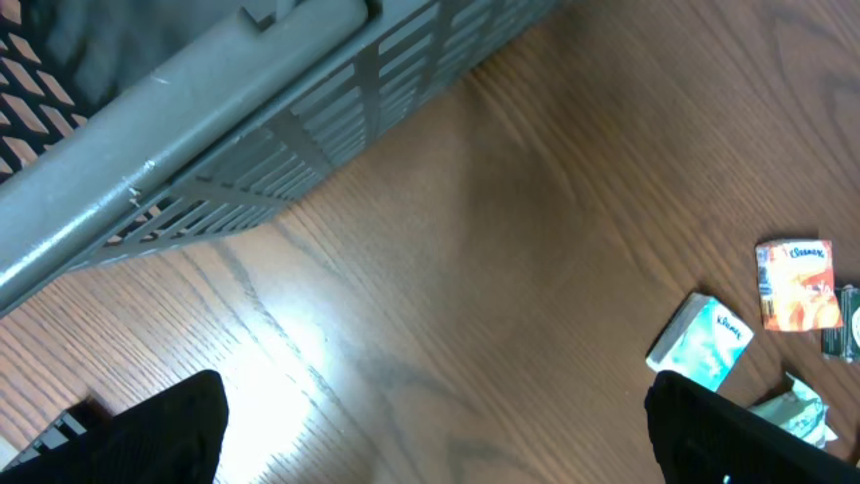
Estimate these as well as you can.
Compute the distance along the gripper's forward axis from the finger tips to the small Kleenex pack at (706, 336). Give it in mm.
It's 208 mm.
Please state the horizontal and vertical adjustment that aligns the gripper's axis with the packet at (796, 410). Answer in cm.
Move the gripper 29.9 cm to the right and 20.9 cm down.
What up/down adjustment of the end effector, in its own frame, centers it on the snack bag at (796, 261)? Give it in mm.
Move 97 mm down.
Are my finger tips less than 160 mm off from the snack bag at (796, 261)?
no
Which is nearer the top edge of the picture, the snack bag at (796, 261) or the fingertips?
The snack bag at (796, 261) is closer to the top edge than the fingertips.
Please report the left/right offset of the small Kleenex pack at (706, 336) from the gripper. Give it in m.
That's 0.219 m to the right.
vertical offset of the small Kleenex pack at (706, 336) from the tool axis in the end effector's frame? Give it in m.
It's 0.148 m down.
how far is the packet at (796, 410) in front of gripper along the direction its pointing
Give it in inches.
Estimated 7.4 in.
